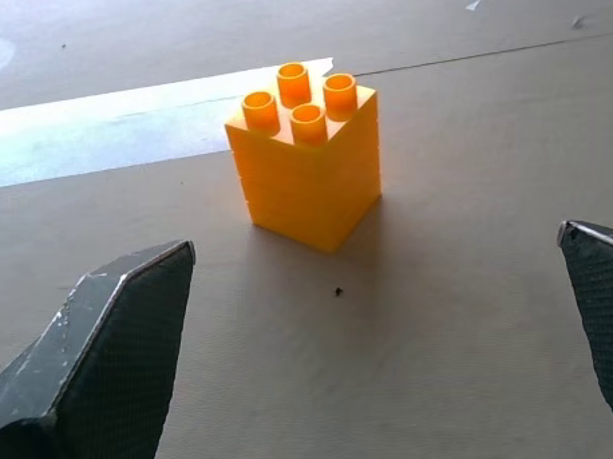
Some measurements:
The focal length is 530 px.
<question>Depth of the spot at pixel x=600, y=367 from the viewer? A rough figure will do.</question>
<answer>approximately 9 centimetres</answer>
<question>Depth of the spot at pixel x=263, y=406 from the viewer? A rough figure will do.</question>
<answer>approximately 13 centimetres</answer>
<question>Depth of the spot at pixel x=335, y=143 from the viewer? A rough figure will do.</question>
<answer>approximately 15 centimetres</answer>
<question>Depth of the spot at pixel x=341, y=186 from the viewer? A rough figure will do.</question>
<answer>approximately 16 centimetres</answer>
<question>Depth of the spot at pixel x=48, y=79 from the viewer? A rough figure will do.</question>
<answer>approximately 28 centimetres</answer>
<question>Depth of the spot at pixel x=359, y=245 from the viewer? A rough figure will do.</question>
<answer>approximately 16 centimetres</answer>
